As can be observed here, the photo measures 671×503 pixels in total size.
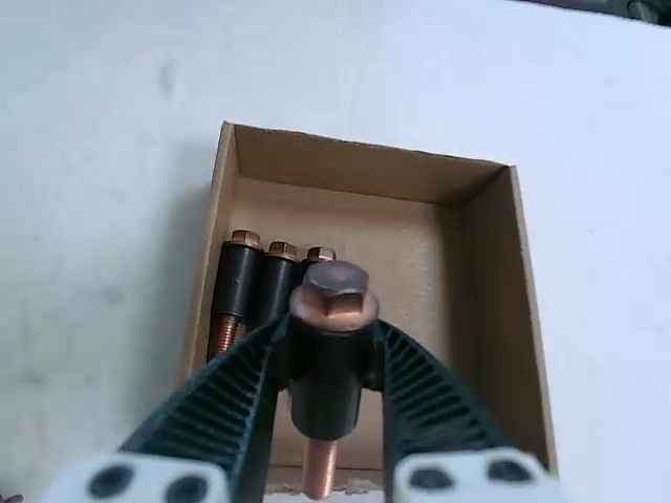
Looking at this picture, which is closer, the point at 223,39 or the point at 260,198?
the point at 260,198

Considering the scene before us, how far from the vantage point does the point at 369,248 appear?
26.4cm

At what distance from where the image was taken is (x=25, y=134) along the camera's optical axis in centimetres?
25.2

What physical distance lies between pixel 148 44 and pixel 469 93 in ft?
0.69

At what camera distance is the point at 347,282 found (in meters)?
0.11

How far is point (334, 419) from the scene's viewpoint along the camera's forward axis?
0.13 metres

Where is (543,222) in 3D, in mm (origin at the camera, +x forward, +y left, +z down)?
(298, -125, -18)

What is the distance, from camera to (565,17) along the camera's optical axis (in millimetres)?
378

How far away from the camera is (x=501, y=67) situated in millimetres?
343

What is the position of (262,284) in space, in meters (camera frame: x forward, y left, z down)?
(0.229, 0.040, 0.016)

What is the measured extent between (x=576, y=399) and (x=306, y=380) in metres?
0.20

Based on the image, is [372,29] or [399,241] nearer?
[399,241]

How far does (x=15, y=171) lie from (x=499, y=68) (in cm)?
31.1

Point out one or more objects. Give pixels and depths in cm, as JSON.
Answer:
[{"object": "cardboard box", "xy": [368, 172], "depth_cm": 25.4}]

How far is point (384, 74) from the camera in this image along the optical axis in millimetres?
318

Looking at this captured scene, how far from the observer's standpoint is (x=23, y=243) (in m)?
0.23

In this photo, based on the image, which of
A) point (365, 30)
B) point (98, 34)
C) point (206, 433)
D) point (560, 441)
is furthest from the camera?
point (365, 30)

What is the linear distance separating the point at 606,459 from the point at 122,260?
27.0 centimetres
